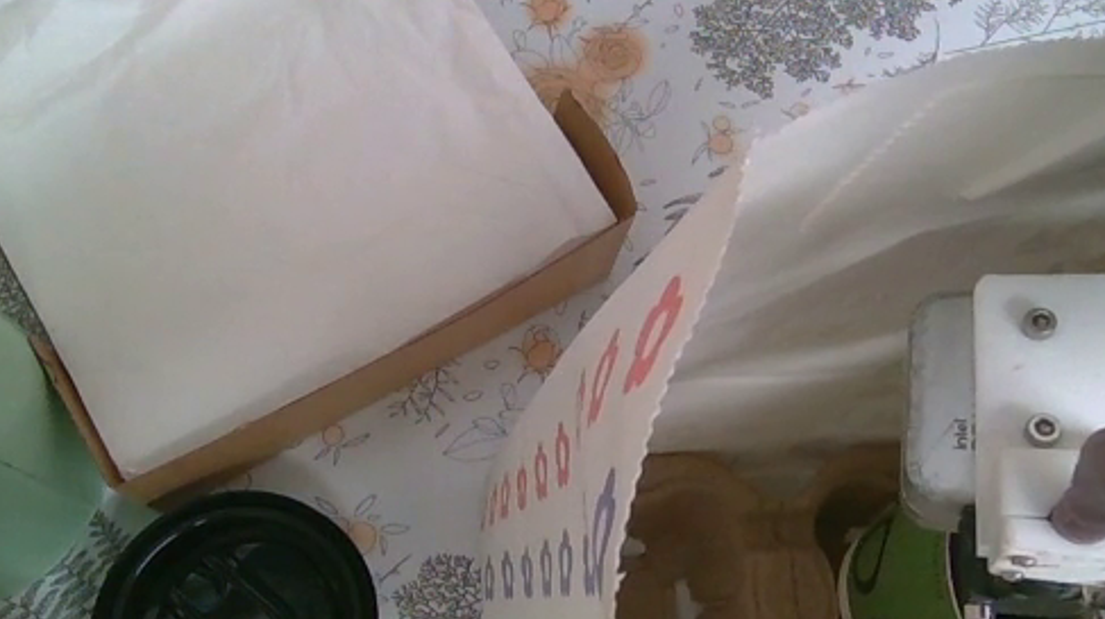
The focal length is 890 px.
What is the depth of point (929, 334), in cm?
16.2
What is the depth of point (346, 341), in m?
0.31
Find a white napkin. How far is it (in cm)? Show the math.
Location: (250, 146)
Edges: (10, 254), (472, 3)
Size in the image = sqrt((472 - 10)**2 + (254 - 3)**2) = 526 px
Actual size ~ 19.4 cm
Depth = focal length * actual size / size in the image = 890 * 19.4 / 526 = 32.8 cm
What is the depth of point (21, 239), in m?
0.31
